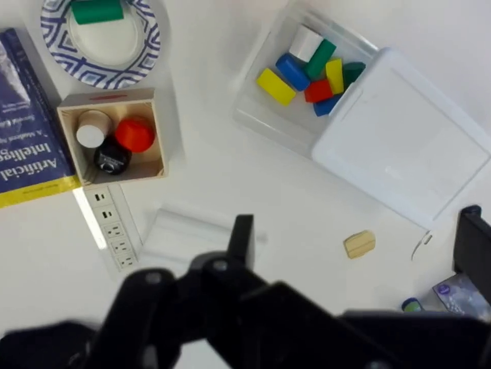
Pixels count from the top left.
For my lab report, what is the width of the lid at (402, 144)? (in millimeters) 208 mm
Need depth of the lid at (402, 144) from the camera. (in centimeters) 65.2 cm
